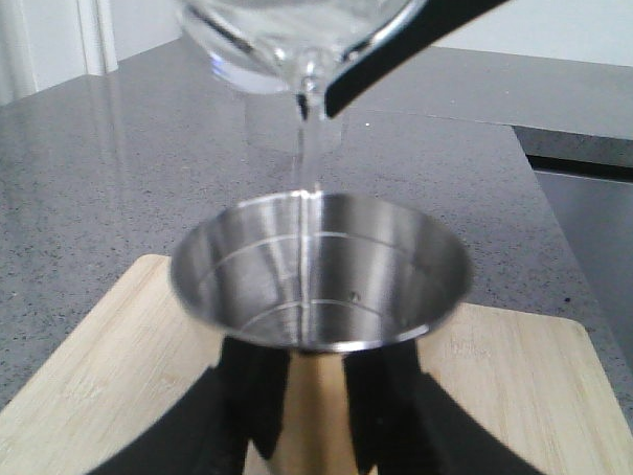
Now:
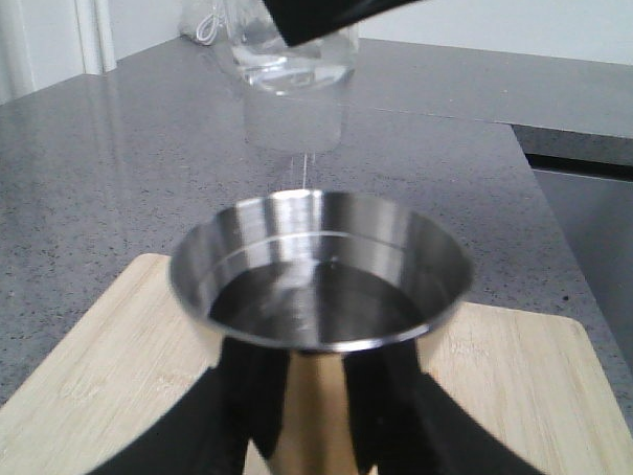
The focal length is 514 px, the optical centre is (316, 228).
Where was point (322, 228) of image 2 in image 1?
moved
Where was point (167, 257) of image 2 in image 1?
[169, 258]
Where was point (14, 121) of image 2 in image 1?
[16, 122]
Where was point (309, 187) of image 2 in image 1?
[310, 188]
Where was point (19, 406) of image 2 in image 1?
[22, 406]
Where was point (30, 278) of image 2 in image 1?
[33, 279]
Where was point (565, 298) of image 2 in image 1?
[567, 300]
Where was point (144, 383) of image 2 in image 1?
[147, 384]
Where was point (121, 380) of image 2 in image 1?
[124, 380]
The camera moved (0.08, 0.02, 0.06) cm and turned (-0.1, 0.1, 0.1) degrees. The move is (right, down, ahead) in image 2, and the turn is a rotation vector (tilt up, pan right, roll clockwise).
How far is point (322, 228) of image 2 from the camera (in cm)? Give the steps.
Same point in image 1: it moved, so can't triangulate
Estimated depth ≈ 10.2 cm
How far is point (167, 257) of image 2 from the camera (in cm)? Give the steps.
Same point in image 1: (169, 258)
Lens distortion: small
With the camera's turn undone = (169, 258) rotated by (0.1, -0.1, -0.1) degrees = (168, 257)
Parallax in x = 168 − 167 = 1 px, too small to triangulate
Estimated depth ≈ 33.9 cm
